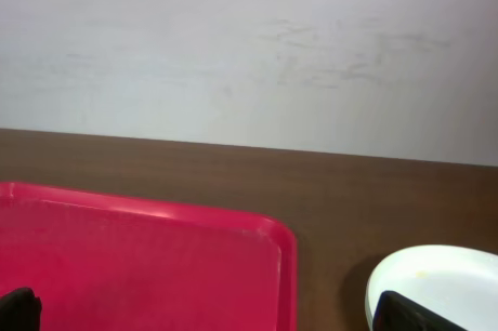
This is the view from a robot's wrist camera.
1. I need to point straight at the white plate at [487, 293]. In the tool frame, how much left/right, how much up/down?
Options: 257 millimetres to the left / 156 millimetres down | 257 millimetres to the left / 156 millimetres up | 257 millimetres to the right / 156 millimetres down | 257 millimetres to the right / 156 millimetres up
257 millimetres to the right / 156 millimetres down
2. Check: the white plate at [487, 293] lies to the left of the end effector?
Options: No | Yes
No
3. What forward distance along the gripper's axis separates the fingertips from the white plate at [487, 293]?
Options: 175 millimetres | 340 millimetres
175 millimetres
